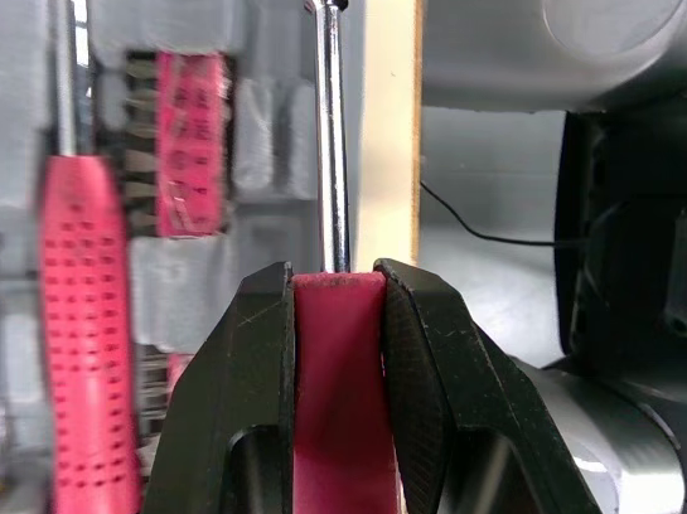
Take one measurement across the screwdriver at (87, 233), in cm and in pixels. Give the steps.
True size ~ 2.1 cm
Edges: (41, 235), (125, 232)
Size in the image = sqrt((125 - 41)**2 + (235 - 232)**2) = 84 px
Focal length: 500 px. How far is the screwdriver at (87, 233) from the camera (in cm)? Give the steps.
Distance from the camera = focal length * true size / size in the image = 500 * 2.1 / 84 = 12.5 cm
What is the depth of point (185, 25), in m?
0.126
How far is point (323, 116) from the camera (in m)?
0.107
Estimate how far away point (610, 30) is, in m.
0.225
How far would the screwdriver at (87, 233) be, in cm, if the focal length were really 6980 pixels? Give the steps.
Distance from the camera = focal length * true size / size in the image = 6980 * 2.1 / 84 = 174.5 cm
